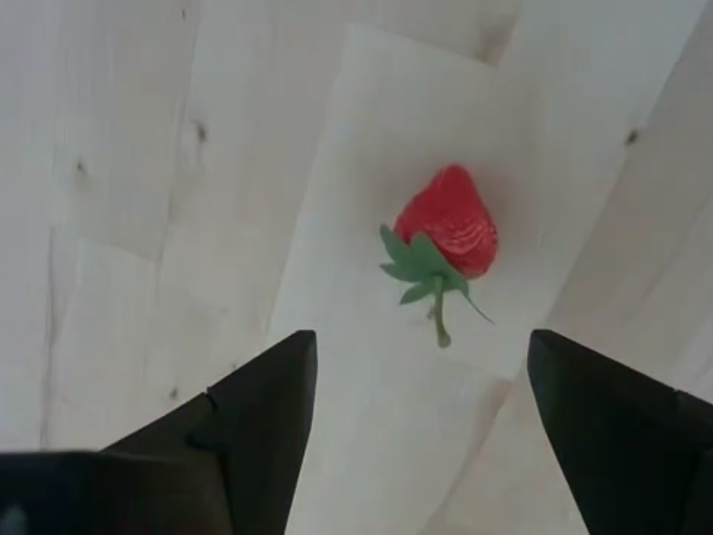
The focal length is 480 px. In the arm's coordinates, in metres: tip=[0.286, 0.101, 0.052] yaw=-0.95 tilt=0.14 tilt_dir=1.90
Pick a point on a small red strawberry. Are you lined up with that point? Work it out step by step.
Small red strawberry: pixel (443, 240)
Where the gripper would land: (434, 295)
Offset right in the picture ≈ 0.003 m
Offset up in the picture ≈ 0.019 m
Picture right, in the arm's axes = (cos(yaw), sin(yaw)) = (cos(-0.95), sin(-0.95)) = (0.582, -0.813)
Picture up, in the arm's axes = (-sin(yaw), cos(yaw)) = (0.813, 0.582)
Move = offset right × picture right + offset up × picture up = 0.003 × (0.582, -0.813) + 0.019 × (0.813, 0.582) = (0.017, 0.009) m
New position = tip + move = (0.286, 0.101) + (0.017, 0.009) = (0.303, 0.110) m
Length of the move = √(0.017² + 0.009²) = 0.019 m
Lined up (within 0.02 m)? 0.019 < 0.02, so yes
